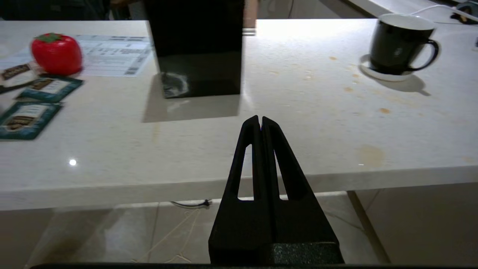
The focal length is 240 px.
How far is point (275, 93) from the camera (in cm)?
43.2
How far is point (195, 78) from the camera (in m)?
0.391
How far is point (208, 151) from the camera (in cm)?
32.4
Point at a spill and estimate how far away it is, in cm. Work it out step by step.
Pixel: (371, 155)
Edge pixels: (357, 155), (384, 156)
Size in the image = sqrt((384 - 357)**2 + (156 - 155)**2) = 27 px
Real size ~ 3.6 cm
Distance from the camera = focal length * real size / size in the image = 240 * 3.6 / 27 = 32.0 cm
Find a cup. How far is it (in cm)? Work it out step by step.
Pixel: (404, 31)
Edge pixels: (402, 74), (408, 15)
Size in the image = sqrt((408 - 402)**2 + (74 - 15)**2) = 59 px
Real size ~ 10.6 cm
Distance from the camera = focal length * real size / size in the image = 240 * 10.6 / 59 = 43.1 cm
